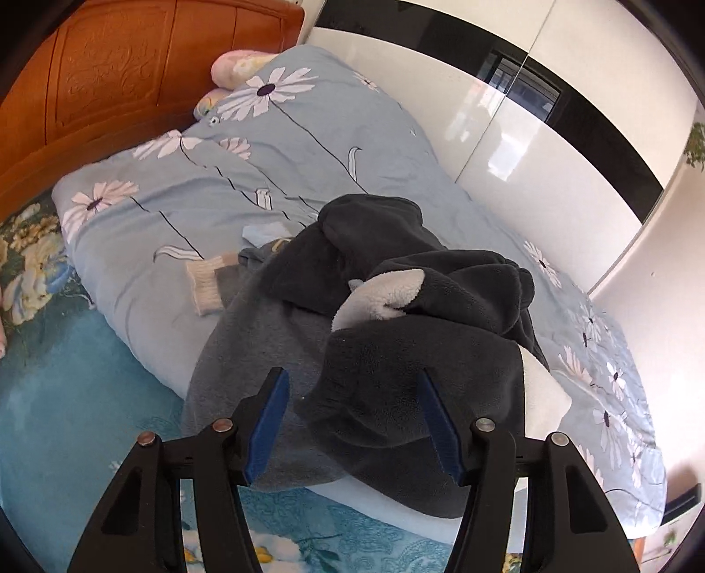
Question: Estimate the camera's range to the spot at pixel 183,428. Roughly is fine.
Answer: 7 inches

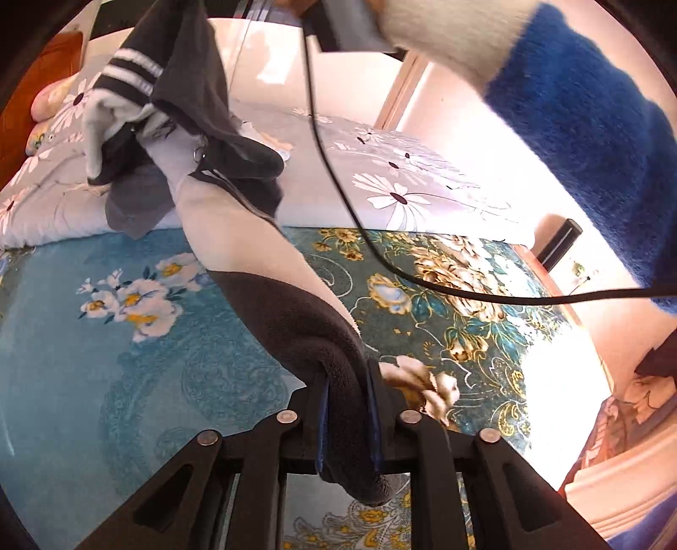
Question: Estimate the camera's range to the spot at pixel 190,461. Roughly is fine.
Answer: 2 inches

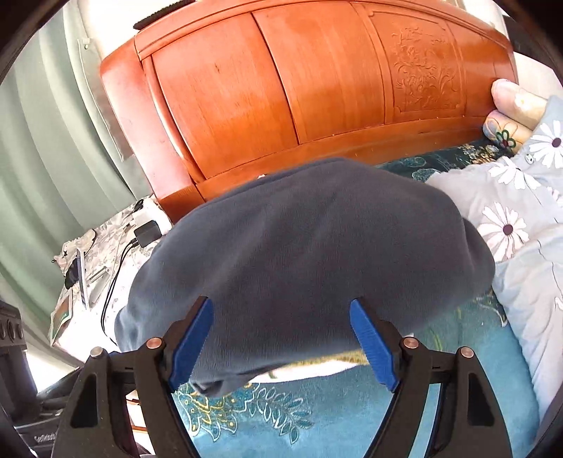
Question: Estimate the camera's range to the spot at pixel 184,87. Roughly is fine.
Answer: 14 inches

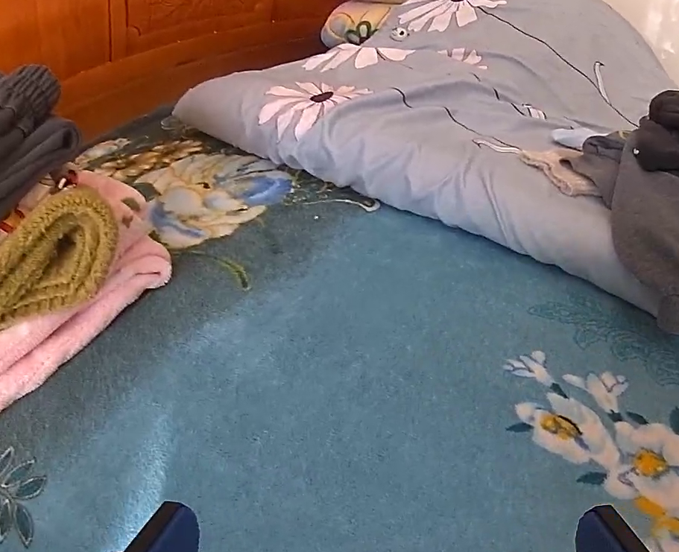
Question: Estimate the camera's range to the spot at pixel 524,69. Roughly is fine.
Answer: 26 inches

